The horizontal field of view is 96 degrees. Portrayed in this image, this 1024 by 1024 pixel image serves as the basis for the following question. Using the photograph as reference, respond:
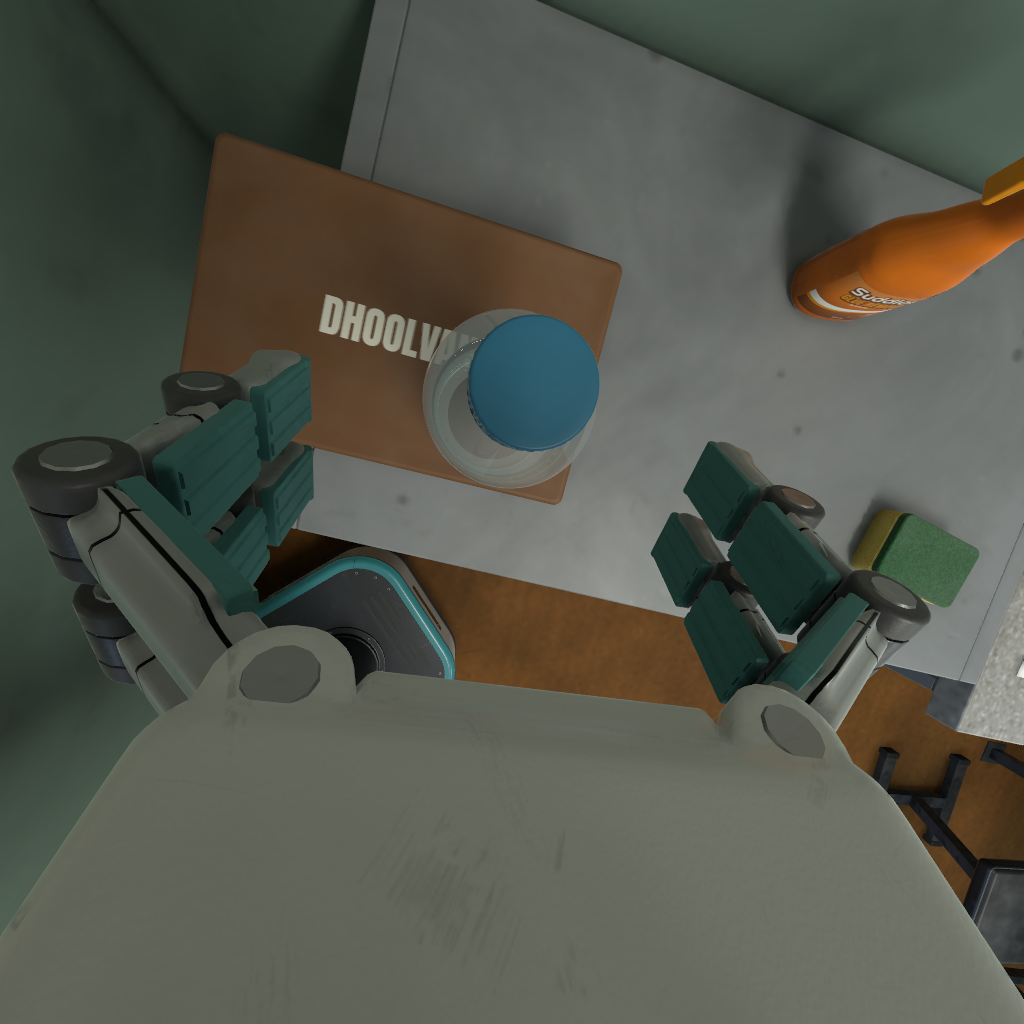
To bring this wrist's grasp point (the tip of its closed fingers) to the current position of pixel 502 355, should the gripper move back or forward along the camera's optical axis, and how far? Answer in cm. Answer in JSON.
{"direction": "back", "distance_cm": 2.2}

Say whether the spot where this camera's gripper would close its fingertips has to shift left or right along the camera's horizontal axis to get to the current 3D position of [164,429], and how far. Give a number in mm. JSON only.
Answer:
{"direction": "left", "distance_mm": 61}

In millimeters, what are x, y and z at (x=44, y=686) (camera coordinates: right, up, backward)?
(-669, -250, -652)

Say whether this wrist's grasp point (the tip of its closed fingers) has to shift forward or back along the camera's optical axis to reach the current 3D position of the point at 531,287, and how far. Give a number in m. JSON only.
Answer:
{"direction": "forward", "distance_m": 0.154}

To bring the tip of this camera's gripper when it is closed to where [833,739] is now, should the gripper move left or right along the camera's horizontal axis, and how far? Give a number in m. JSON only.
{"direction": "right", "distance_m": 0.044}

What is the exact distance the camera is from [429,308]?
0.296 m

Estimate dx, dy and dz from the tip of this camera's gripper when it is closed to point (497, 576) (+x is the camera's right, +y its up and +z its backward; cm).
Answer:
(-4.1, -20.5, -120.3)

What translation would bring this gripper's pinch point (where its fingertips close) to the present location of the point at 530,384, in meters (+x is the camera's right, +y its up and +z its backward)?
(0.007, 0.022, 0.020)

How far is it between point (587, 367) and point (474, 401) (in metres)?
0.034

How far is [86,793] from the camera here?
81.2 cm

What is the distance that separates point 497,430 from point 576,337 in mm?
34

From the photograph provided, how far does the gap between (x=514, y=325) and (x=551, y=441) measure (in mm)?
33

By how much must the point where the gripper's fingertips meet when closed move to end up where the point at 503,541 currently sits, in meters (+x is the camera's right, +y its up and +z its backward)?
(-0.006, -0.041, -0.264)

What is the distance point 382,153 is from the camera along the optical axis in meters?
0.354

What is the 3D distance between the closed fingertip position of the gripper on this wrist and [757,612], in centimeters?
8.5

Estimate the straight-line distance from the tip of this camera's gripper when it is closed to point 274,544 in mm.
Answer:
72

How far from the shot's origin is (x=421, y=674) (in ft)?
3.806

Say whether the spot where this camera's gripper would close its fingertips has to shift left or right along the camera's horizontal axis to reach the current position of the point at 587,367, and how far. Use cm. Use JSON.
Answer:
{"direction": "right", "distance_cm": 2.4}

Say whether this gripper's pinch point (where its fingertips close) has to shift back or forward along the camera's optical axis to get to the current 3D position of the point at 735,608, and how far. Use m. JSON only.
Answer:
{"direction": "back", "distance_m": 0.025}

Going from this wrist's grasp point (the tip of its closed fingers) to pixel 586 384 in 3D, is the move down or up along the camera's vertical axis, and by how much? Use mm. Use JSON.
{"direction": "up", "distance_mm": 22}
